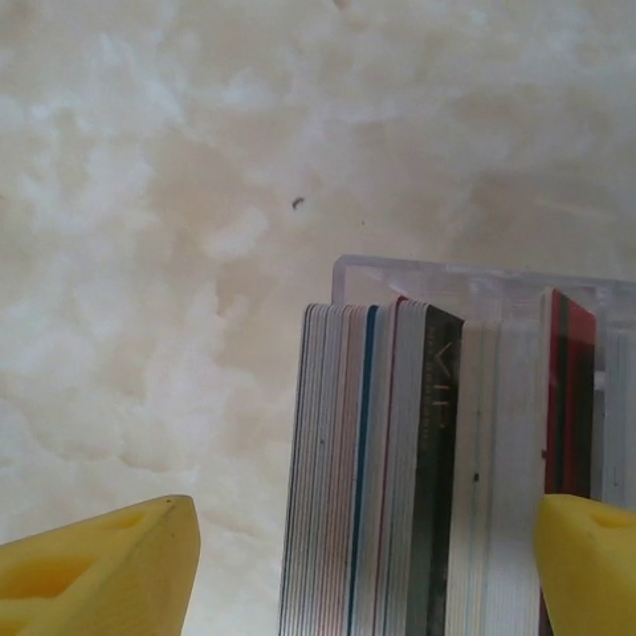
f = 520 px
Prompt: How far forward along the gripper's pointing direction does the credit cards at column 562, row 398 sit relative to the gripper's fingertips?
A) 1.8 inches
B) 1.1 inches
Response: B

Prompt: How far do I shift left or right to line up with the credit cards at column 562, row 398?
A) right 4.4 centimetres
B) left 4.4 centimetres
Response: A

